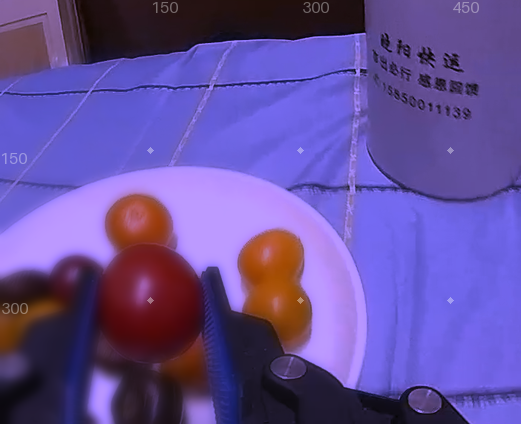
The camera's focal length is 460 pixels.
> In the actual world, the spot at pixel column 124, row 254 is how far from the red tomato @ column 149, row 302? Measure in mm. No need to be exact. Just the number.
16
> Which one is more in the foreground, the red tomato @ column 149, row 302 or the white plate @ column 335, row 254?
red tomato
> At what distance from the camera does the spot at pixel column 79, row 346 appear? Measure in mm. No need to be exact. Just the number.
86
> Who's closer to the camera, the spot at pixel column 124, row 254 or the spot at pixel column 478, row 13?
spot at pixel column 124, row 254
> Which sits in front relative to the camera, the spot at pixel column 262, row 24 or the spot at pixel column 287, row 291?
spot at pixel column 287, row 291
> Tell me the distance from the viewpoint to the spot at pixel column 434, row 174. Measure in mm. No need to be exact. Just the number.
309
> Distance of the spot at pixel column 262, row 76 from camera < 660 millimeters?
Yes
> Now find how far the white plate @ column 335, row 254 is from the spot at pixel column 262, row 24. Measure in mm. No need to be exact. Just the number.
919
